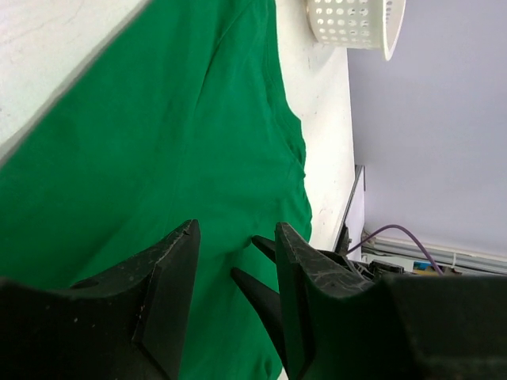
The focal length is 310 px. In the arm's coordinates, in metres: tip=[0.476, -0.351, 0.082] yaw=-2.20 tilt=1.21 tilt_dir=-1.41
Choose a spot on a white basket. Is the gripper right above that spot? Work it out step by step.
White basket: pixel (356, 24)
Spot straight below the gripper: (159, 216)
Offset right in the image ~ 0.236 m
Offset up in the image ~ 0.165 m
Image right, in the arm's axes = (cos(yaw), sin(yaw)) = (cos(-2.20), sin(-2.20)) = (-0.589, -0.808)
Image up, in the arm's axes = (-sin(yaw), cos(yaw)) = (0.808, -0.589)
Move = offset right * image right + offset up * image up = 0.236 * (-0.589, -0.808) + 0.165 * (0.808, -0.589) = (-0.006, -0.288) m
Goal = tip + move = (0.476, -0.351) + (-0.006, -0.288) = (0.470, -0.639) m
Distance to move = sqrt((-0.006)**2 + (-0.288)**2) = 0.288 m
Lined up (within 0.02 m)? 0.288 >= 0.02, so no
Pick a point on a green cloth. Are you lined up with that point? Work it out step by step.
Green cloth: pixel (178, 130)
Spot straight below the gripper: (159, 216)
Offset right in the image ~ 0.016 m
Offset up in the image ~ 0.048 m
Image right, in the arm's axes = (cos(yaw), sin(yaw)) = (cos(-2.20), sin(-2.20)) = (-0.589, -0.808)
Image up, in the arm's axes = (-sin(yaw), cos(yaw)) = (0.808, -0.589)
Move = offset right * image right + offset up * image up = 0.016 * (-0.589, -0.808) + 0.048 * (0.808, -0.589) = (0.029, -0.041) m
Goal = tip + move = (0.476, -0.351) + (0.029, -0.041) = (0.505, -0.392) m
Distance to move = sqrt(0.029**2 + (-0.041)**2) = 0.050 m
Lined up (within 0.02 m)? 0.050 >= 0.02, so no
